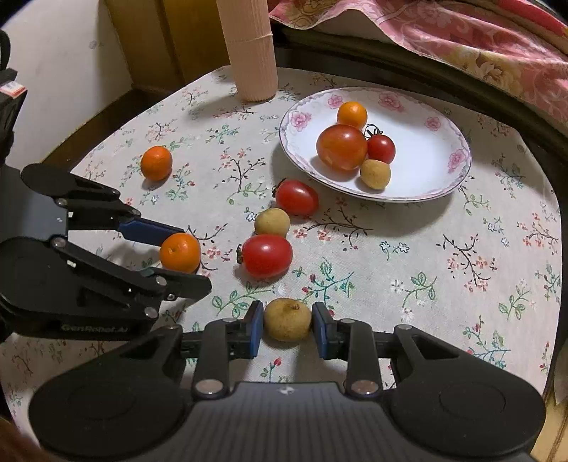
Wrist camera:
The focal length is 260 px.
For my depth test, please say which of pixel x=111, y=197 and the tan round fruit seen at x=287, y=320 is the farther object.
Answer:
Of pixel x=111, y=197 and the tan round fruit seen at x=287, y=320, the one farther from the camera is pixel x=111, y=197.
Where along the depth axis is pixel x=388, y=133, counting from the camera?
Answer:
Pixel x=388, y=133 appears at a camera distance of 9.8 inches.
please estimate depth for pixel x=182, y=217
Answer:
The z-distance from the camera to pixel x=182, y=217 is 8.8 inches.
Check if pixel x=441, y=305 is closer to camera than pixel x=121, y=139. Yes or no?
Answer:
yes
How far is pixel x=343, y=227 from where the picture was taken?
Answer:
In this image, the depth of pixel x=343, y=227 is roughly 7.9 inches.
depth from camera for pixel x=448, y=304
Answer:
The picture puts pixel x=448, y=304 at a depth of 6.2 inches.
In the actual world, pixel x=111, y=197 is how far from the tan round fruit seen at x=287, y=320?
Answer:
Taking depth into account, pixel x=111, y=197 and the tan round fruit seen at x=287, y=320 are 5.9 inches apart.
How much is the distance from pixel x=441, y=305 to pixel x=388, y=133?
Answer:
Pixel x=388, y=133 lies at a distance from pixel x=441, y=305 of about 7.3 inches.
